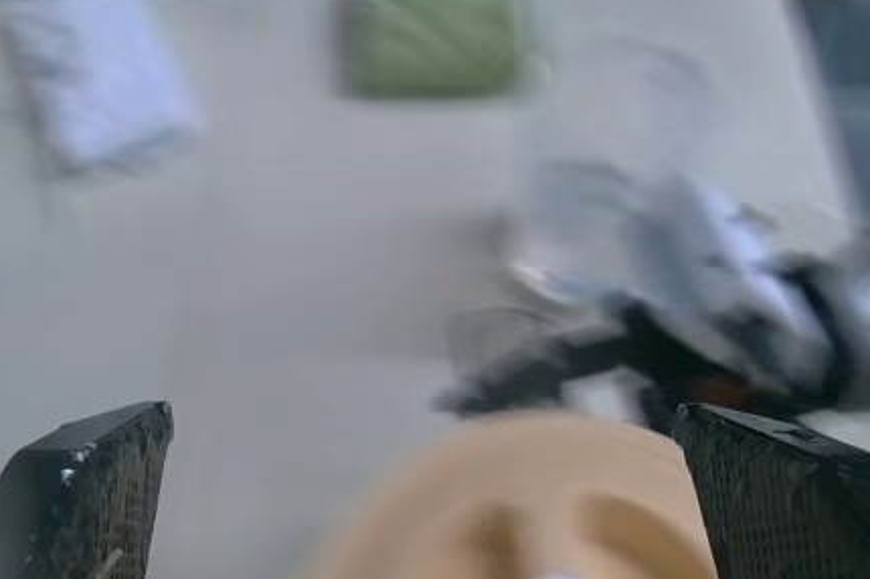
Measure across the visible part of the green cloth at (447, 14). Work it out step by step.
Actual span ≈ 11.6 cm
Endpoints: (355, 14), (527, 14)
Span in pixels = 527 − 355 = 172 px
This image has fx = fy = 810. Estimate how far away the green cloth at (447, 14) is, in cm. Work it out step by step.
Distance from the camera = focal length × actual span ÷ span in pixels = 810 × 11.6 ÷ 172 = 54.6 cm
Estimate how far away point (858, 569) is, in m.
0.065
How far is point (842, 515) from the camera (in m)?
0.067
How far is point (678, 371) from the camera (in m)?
0.273
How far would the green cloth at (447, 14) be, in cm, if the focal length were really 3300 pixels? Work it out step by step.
Distance from the camera = focal length × actual span ÷ span in pixels = 3300 × 11.6 ÷ 172 = 222.6 cm
